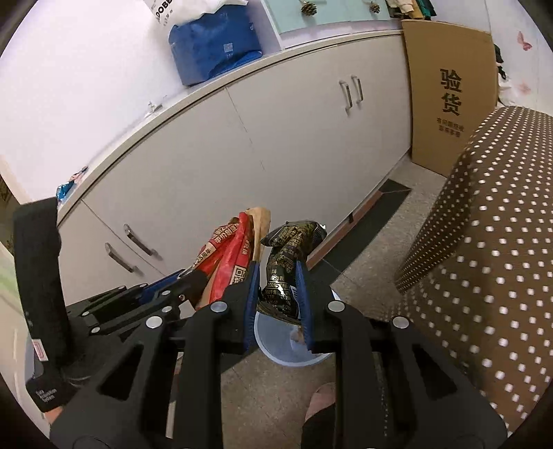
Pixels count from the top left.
The image puts the point at column 203, row 329 at a depth of 63 millimeters.
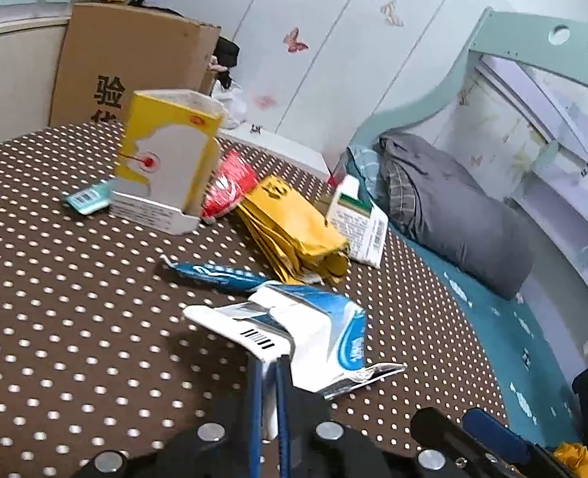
The image puts the point at column 210, row 89 at a depth of 1259 millimeters.
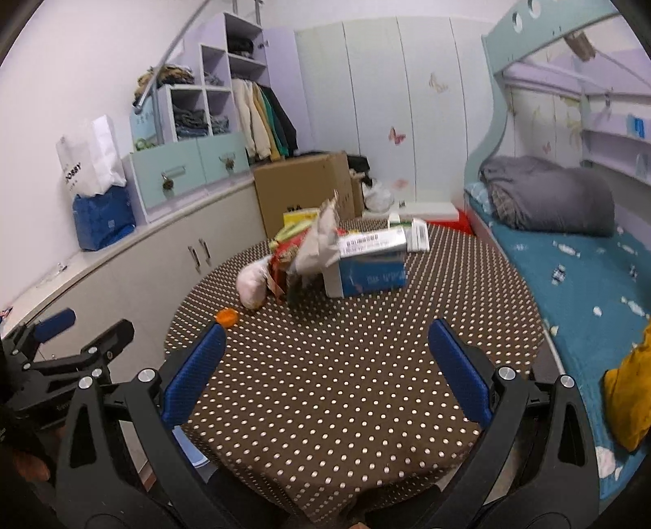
The image puts the point at column 471, row 401 at a depth of 66 millimeters.
